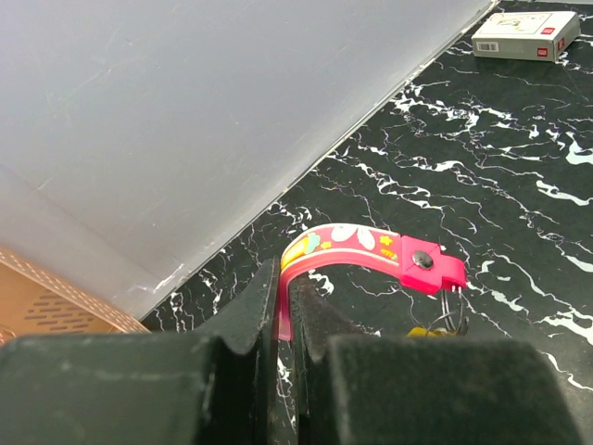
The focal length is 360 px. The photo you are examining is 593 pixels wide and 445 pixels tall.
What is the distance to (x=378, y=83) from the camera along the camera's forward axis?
59.8 centimetres

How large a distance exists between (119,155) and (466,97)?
482 mm

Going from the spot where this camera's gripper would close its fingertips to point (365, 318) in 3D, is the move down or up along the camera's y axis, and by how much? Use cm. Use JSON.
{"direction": "down", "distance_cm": 8.2}

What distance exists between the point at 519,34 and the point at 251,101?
372 mm

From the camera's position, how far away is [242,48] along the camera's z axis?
0.481 m

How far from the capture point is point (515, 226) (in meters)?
0.370

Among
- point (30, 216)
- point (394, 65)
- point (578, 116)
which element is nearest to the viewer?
point (578, 116)

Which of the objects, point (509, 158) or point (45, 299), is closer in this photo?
point (509, 158)

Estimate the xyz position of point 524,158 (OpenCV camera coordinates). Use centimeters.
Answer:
(26.8, -7.5, 40.9)

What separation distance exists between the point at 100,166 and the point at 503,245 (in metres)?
0.487

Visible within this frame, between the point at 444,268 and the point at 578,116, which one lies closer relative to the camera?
the point at 444,268

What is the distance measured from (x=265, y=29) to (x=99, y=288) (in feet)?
1.469

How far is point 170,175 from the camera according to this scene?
52.0cm

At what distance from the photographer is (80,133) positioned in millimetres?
443

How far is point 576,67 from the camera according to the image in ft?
1.465

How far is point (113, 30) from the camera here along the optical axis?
40.7 cm

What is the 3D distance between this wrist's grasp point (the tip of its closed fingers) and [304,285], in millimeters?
35

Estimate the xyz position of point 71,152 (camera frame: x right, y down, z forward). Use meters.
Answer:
(-0.272, -0.090, 0.449)

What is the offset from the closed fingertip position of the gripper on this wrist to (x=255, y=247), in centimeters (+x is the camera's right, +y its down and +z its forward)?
(-5.0, 1.5, 39.3)

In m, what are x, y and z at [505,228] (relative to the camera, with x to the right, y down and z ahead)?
(0.224, 0.004, 0.374)

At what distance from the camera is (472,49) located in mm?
561

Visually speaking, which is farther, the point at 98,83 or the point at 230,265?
the point at 230,265

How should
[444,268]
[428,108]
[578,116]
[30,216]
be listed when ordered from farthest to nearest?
[428,108] → [30,216] → [578,116] → [444,268]

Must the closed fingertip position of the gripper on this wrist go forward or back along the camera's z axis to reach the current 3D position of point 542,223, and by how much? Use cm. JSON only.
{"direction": "forward", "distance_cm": 20.9}

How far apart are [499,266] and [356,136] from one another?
0.999ft

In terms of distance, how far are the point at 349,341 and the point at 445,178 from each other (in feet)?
1.506

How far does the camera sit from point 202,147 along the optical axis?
0.521 m
